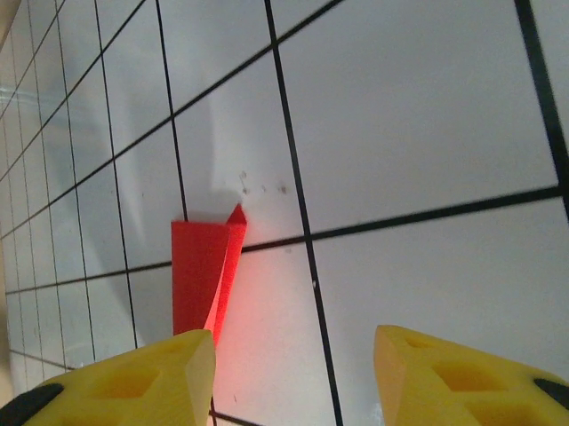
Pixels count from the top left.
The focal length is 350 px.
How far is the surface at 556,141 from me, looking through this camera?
Roughly 105mm.
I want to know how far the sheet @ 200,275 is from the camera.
Roughly 216mm.
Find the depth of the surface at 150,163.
Roughly 266mm.
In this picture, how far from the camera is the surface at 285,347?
Roughly 181mm.
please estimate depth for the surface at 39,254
Roughly 475mm.
